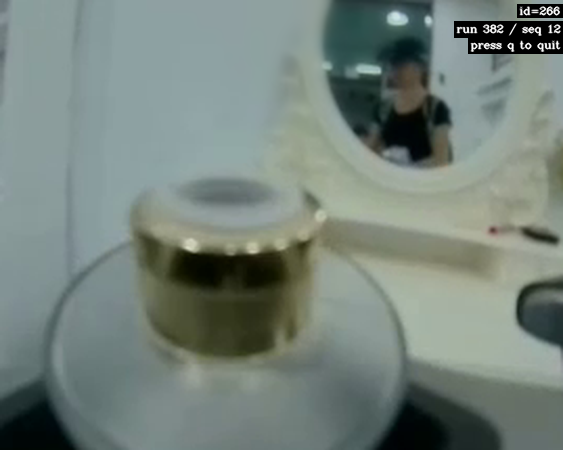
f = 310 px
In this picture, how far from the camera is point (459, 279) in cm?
About 61.4 centimeters.
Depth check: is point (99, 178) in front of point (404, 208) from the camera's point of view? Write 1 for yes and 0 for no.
0
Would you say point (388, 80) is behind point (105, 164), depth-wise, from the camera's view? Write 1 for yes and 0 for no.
0
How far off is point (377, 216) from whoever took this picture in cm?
About 64.5 centimeters.
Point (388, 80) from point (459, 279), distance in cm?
About 44.6 centimeters.
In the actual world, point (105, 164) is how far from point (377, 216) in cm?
About 77.1 centimeters.
